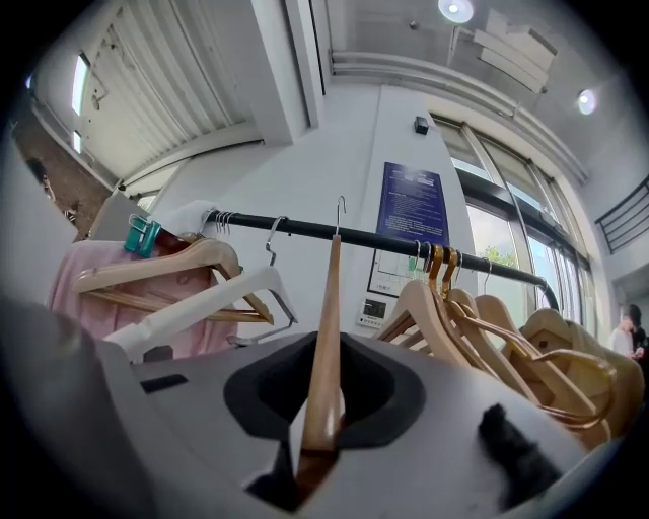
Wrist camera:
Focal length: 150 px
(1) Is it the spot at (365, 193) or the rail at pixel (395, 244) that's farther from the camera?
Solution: spot at (365, 193)
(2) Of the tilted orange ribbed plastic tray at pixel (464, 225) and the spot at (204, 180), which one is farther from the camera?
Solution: not in this picture
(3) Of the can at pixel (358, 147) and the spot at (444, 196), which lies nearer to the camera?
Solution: no can in view
